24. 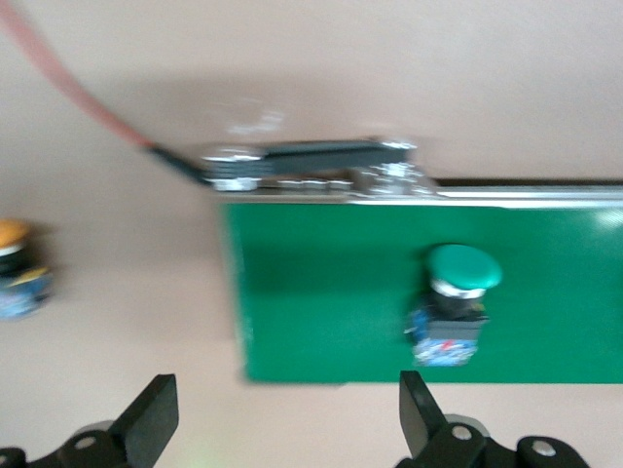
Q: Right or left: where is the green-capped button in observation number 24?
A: right
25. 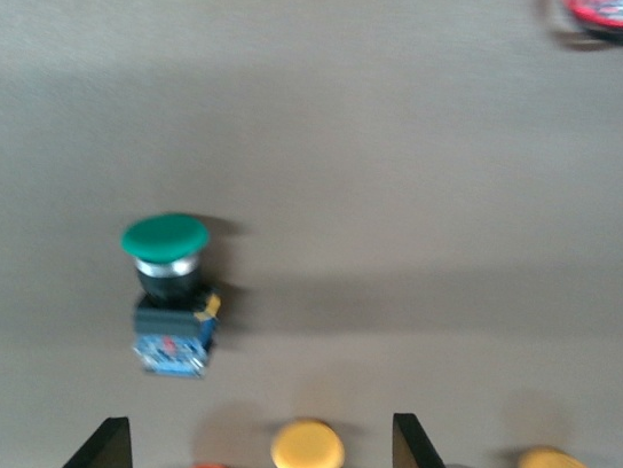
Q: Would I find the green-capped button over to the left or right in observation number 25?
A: left
